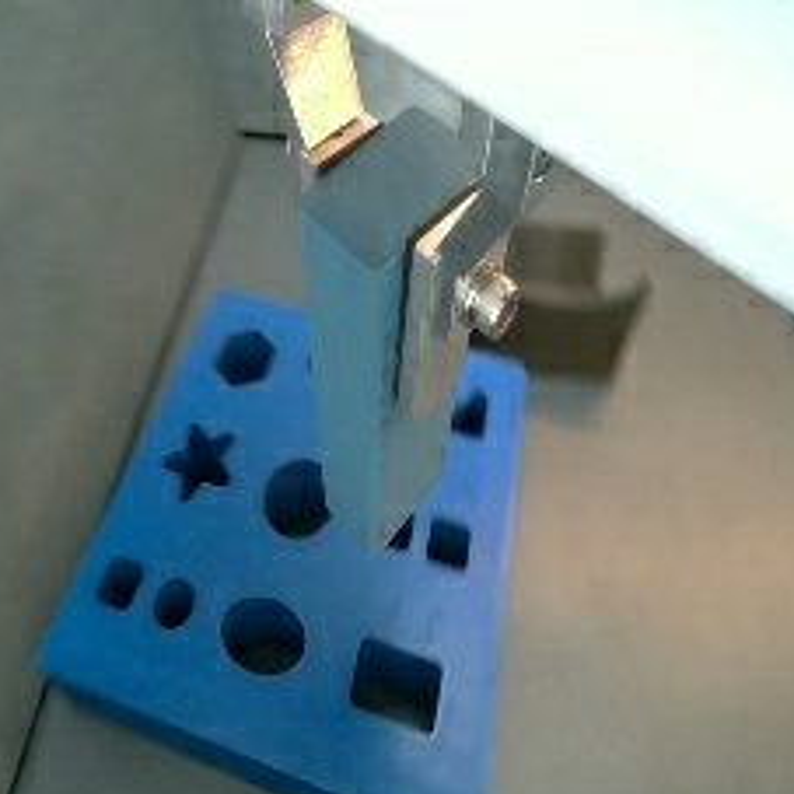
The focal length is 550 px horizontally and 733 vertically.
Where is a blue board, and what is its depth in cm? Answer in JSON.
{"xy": [218, 606], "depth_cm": 29.3}
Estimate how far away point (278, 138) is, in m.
0.605
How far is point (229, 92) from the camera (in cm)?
60.6
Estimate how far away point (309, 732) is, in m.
0.262
